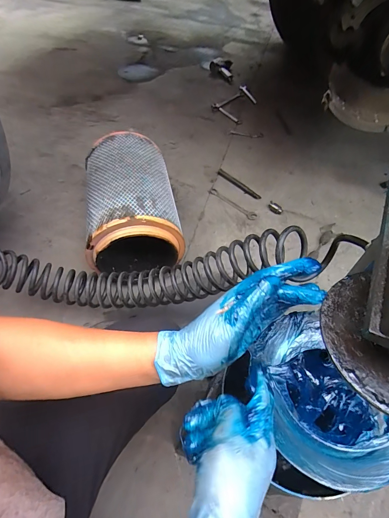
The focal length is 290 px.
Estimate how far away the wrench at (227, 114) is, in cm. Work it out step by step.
Opposite edges: (211, 105), (241, 122)
Physical size parallel to the image plane ~ 18.4 cm
Size in the image = sqrt((241 - 211)**2 + (122 - 105)**2) = 34 px
Depth = focal length * physical size / size in the image = 290 * 18.4 / 34 = 156.9 cm
